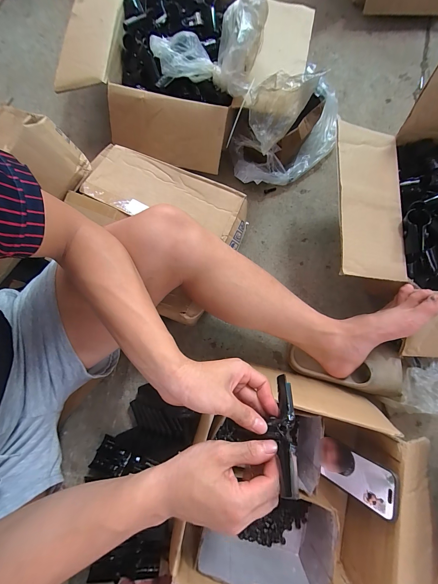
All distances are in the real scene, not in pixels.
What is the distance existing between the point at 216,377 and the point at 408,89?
894 mm

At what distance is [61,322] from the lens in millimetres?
396

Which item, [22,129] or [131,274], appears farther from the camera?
[22,129]

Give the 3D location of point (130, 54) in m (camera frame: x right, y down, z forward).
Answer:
(-0.218, -0.586, 0.597)

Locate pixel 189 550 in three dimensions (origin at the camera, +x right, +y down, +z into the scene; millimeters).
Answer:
(-51, 437, 437)

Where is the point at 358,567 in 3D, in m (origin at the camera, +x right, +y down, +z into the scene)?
(0.242, 0.476, 0.449)

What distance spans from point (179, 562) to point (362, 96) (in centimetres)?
106.5

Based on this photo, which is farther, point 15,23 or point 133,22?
point 15,23

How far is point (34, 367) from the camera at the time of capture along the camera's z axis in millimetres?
401

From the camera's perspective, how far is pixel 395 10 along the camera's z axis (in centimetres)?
65.9

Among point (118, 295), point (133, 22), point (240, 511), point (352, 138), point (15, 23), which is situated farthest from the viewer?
point (15, 23)

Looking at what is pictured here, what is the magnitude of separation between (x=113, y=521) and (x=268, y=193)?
648 mm

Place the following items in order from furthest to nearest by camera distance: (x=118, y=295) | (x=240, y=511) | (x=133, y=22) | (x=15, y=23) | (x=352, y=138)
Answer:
(x=15, y=23), (x=133, y=22), (x=352, y=138), (x=118, y=295), (x=240, y=511)

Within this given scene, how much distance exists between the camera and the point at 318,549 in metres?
0.46

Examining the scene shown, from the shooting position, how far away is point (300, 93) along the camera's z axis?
42.8cm

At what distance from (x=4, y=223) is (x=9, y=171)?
5.0 centimetres

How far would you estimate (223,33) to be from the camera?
1.575 ft

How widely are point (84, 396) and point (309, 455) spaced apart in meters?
0.47

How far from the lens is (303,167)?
60.1cm

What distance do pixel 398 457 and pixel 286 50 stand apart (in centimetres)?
81.4

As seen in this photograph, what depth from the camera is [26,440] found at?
1.338 ft

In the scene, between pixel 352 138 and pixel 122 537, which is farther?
pixel 352 138

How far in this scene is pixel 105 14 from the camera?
574mm
